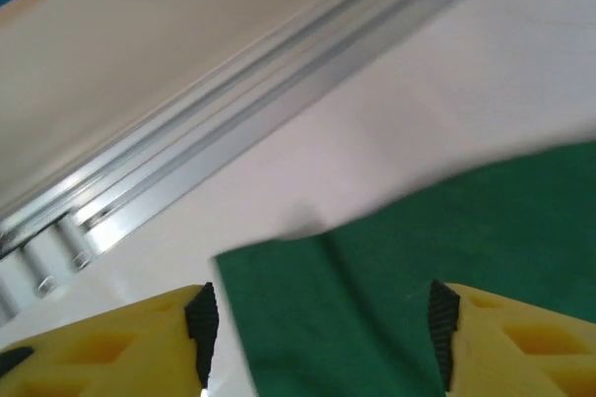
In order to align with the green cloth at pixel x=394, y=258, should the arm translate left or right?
right

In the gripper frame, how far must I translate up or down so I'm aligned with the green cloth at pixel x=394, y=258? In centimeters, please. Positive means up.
-11

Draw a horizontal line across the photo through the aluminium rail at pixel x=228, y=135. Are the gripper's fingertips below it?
yes

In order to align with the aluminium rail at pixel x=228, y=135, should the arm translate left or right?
left

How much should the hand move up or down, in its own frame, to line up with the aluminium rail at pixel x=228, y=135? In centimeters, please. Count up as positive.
-4

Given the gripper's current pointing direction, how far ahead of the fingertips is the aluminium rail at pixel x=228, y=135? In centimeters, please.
20

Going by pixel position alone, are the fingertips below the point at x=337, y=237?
yes

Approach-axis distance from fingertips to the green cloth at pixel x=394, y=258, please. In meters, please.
0.15

